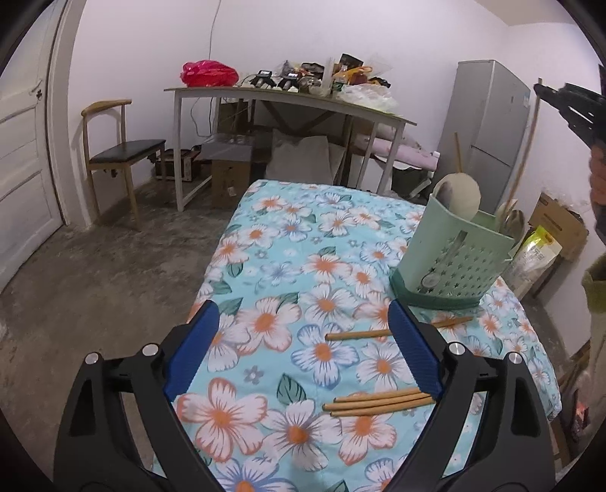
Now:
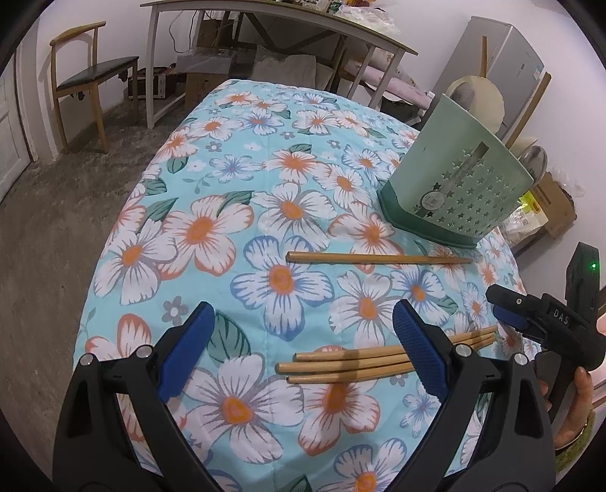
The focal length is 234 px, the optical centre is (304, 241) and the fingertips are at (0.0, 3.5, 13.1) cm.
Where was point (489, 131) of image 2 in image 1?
[466, 221]
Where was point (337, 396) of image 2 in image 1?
[364, 424]
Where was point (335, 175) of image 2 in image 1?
[355, 271]
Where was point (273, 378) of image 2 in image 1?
[321, 413]
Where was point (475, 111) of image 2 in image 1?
[455, 202]
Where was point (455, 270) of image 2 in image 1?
[456, 329]
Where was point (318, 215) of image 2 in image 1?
[345, 306]
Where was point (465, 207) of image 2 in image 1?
[459, 278]
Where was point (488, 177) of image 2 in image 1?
[472, 252]
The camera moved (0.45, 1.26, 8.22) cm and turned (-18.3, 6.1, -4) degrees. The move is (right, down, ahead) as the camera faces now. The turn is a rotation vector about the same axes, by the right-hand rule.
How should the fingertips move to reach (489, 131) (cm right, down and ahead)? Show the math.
In image 1: (466, 221)
Lens distortion: too large to triangulate
Depth by eye ≈ 13.1 cm
Right of the camera ≈ 15.4 cm
Down from the camera ≈ -9.1 cm
From the fingertips = (right, down, depth) − fingertips = (15.4, -9.1, 13.1) − (0.0, 3.5, 13.1) = (15.4, -12.6, 0.0) cm
If I closed now, would that point be between the fingertips? no
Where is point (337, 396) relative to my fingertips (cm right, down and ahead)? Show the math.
In image 1: (364, 424)
Lens distortion: too large to triangulate
Depth by eye ≈ 11.8 cm
Right of the camera ≈ 2.0 cm
Down from the camera ≈ 9.5 cm
From the fingertips = (right, down, depth) − fingertips = (2.0, 9.5, 11.8) − (0.0, 3.5, 13.1) = (2.0, 6.0, -1.3) cm
If I closed now, would that point be between the fingertips? no
